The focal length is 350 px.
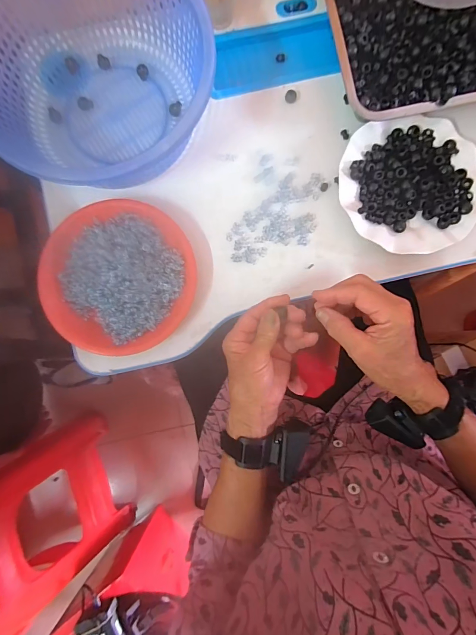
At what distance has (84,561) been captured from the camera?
2.585ft

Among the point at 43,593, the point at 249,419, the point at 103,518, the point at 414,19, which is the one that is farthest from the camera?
the point at 103,518

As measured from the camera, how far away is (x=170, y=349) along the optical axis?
18.08 inches

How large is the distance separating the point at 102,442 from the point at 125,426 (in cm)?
7.8

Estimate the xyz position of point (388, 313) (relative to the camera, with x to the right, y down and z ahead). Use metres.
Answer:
(0.139, -0.003, 0.316)

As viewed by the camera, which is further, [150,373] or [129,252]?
[150,373]

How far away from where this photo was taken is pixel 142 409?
107.9 centimetres

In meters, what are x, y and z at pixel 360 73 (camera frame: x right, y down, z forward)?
(0.159, -0.316, 0.454)

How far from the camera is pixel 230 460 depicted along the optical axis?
391mm

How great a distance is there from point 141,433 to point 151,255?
2.573ft

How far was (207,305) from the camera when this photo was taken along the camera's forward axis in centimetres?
45.9

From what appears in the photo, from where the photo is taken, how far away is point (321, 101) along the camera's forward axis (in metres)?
0.48

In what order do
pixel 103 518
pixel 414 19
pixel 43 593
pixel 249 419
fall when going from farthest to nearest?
pixel 103 518, pixel 43 593, pixel 414 19, pixel 249 419

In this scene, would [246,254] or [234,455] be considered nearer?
[234,455]

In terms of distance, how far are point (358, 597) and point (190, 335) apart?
1.038ft

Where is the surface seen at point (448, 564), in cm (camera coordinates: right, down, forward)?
(16.0, 18.8, 25.5)

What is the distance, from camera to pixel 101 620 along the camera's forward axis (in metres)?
0.66

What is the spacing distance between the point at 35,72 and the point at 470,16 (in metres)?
0.55

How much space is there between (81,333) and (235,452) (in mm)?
240

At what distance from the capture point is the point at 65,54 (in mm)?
489

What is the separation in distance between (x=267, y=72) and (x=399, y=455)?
54.4cm

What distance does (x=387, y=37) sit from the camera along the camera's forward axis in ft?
1.45

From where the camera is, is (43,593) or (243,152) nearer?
(243,152)
